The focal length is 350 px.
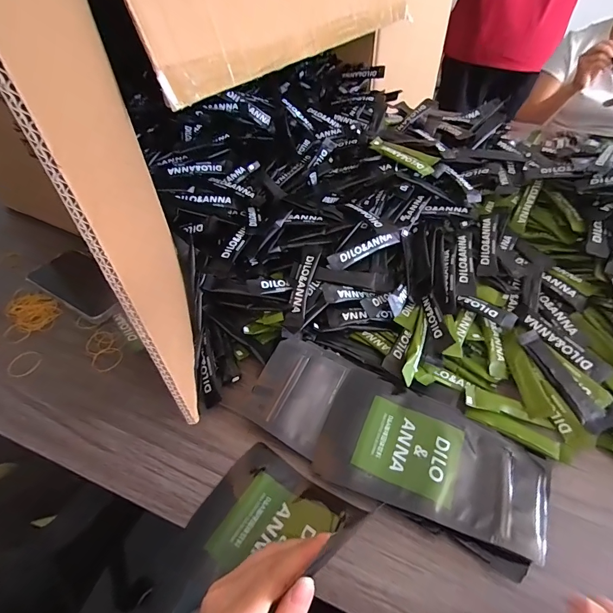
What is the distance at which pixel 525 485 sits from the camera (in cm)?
32.4

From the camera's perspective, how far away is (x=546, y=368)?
0.39m

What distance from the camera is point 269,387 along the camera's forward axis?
397mm

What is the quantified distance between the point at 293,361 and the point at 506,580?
269 mm

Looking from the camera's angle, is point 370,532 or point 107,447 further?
point 107,447

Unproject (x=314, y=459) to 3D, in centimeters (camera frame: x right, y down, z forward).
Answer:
(0.8, 15.1, 34.7)

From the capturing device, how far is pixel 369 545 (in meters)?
0.30

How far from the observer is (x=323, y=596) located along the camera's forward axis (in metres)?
0.28

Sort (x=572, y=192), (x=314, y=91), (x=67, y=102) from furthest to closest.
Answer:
(x=314, y=91) > (x=572, y=192) > (x=67, y=102)

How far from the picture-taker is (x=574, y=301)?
0.43m

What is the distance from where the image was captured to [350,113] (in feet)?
2.23

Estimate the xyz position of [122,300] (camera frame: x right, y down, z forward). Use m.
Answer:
(-0.116, -0.003, 0.227)

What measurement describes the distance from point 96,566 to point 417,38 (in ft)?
4.25

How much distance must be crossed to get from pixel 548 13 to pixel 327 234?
62.51 inches

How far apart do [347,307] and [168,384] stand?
0.754ft

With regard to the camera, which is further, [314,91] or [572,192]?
[314,91]

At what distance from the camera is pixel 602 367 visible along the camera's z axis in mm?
383

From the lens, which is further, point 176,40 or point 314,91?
point 314,91

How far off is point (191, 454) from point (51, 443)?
156 millimetres

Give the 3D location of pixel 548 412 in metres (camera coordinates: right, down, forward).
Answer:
(0.262, 0.114, 0.372)

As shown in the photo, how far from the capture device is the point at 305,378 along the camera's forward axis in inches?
15.45

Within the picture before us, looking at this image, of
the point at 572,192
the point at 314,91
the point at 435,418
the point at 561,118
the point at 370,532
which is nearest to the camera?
the point at 370,532

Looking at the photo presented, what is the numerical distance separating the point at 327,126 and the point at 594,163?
1.432 ft
